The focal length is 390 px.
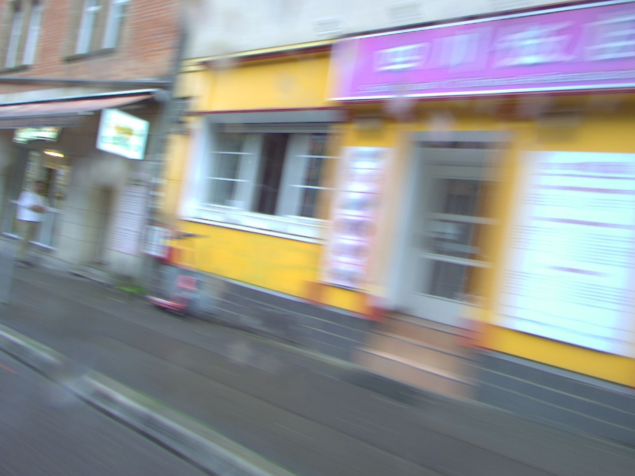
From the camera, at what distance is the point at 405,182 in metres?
4.84

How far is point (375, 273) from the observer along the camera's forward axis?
4.59 metres

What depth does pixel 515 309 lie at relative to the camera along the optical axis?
3.89 m

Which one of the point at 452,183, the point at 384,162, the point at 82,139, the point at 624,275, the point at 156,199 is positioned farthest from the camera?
the point at 82,139

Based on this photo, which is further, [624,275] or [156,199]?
[156,199]

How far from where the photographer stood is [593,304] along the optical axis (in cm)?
361

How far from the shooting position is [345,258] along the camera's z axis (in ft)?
15.8

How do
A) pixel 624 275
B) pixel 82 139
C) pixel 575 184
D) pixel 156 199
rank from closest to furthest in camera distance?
pixel 624 275 → pixel 575 184 → pixel 156 199 → pixel 82 139

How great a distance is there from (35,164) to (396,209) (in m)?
9.57

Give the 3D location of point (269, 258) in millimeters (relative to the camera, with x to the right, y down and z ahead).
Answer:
(-675, 280, 5423)

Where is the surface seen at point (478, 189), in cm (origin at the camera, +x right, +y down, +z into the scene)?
(270, -78, 672)

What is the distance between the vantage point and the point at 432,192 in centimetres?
573

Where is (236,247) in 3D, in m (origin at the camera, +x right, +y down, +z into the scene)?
(-1.20, 0.14, 5.78)

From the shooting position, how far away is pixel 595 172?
3.74m

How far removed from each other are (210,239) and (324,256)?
2.06 meters

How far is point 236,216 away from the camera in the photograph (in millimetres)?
6289

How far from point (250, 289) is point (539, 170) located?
3754 millimetres

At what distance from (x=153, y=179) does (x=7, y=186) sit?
20.7 feet

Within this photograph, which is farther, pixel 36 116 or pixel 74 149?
pixel 74 149

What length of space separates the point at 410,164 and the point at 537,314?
7.05ft

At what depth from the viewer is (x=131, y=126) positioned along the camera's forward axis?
22.6 feet

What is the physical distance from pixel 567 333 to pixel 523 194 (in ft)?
4.40

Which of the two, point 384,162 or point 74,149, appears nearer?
point 384,162
